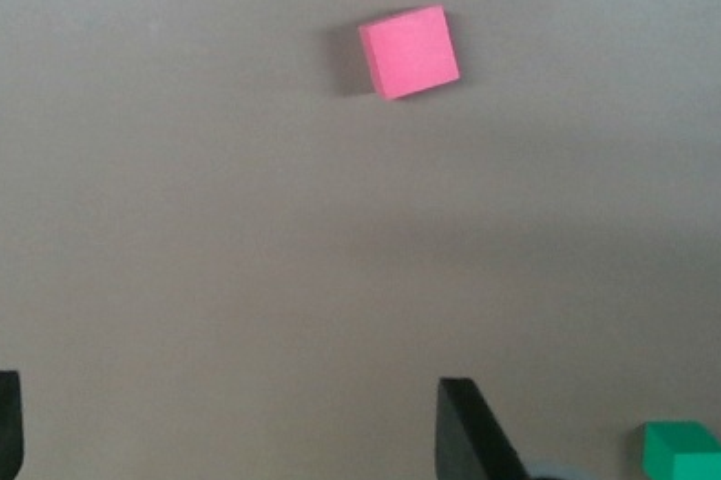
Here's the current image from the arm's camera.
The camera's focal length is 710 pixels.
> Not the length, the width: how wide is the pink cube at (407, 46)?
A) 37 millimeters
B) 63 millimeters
B
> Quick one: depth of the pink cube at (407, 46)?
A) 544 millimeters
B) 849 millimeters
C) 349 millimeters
A
